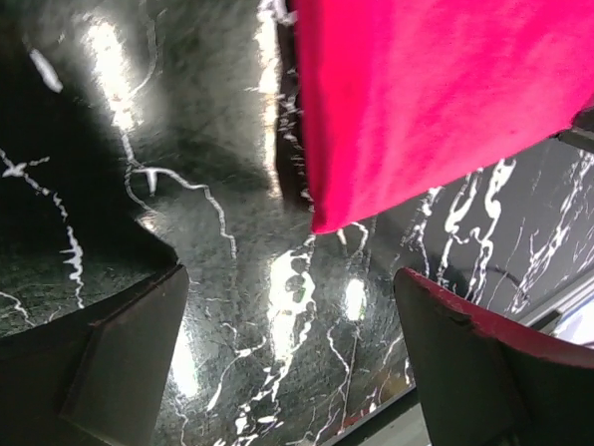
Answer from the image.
Question: Figure out whether the point at (317, 144) or the point at (528, 289) is nearer the camera.
Answer: The point at (317, 144)

Question: So how far away from us is the point at (267, 233) in this picture? No need to be exact.
Answer: Around 7 inches

Question: Which one's nearer, the point at (422, 221) or the point at (94, 26)?
Answer: The point at (94, 26)

Question: From where this photo was taken, how far away is the point at (69, 203)? No need to be exact.
Answer: Around 5 inches

Question: Guess how far the point at (126, 221) is from the lens. No need to be exact.
Answer: Around 5 inches

